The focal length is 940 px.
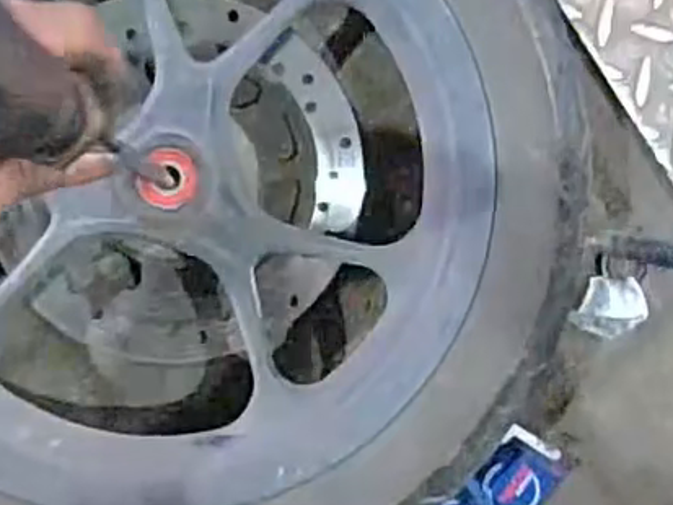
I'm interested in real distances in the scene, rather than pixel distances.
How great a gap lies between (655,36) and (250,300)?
0.293m

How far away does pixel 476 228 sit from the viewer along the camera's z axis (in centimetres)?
48.5

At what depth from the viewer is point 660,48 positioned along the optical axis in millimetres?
559

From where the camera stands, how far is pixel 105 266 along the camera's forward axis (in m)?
0.561

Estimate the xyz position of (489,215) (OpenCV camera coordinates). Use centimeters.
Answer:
(8.0, -2.0, 48.1)

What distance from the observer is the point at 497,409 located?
0.488 m

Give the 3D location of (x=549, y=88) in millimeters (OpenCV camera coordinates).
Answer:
(110, -84, 468)

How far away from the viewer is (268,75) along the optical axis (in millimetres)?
557

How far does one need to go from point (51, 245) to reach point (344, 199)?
0.559ft

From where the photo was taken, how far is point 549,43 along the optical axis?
0.468 metres

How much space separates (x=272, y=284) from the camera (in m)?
0.571

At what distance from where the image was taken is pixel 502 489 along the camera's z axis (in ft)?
1.896

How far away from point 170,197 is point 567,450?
304 mm

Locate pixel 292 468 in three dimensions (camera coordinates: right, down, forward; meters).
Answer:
(-0.020, 0.105, 0.485)

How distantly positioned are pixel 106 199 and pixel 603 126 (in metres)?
0.301

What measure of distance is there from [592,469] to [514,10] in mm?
309

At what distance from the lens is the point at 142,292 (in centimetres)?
56.8
